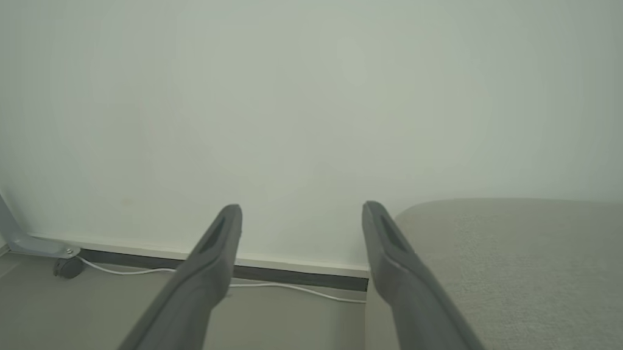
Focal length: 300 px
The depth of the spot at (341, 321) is 67.0 cm.
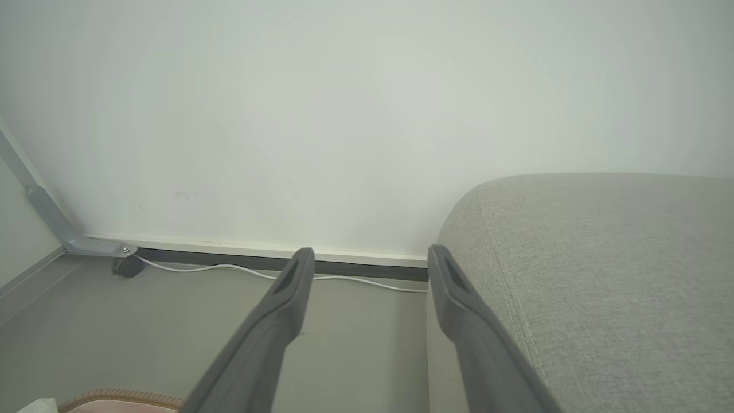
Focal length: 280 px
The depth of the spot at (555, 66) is 41.1 cm.
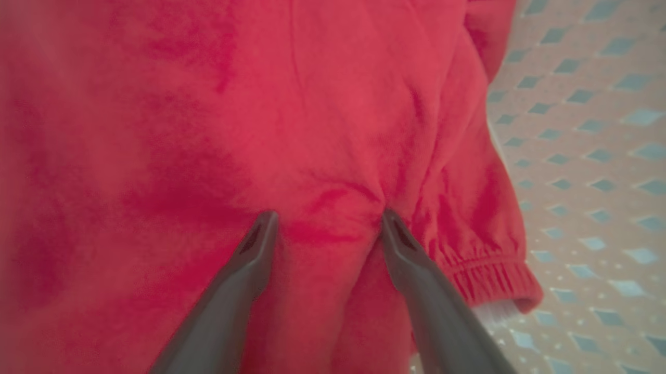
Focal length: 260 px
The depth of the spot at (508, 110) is 18.6 cm.
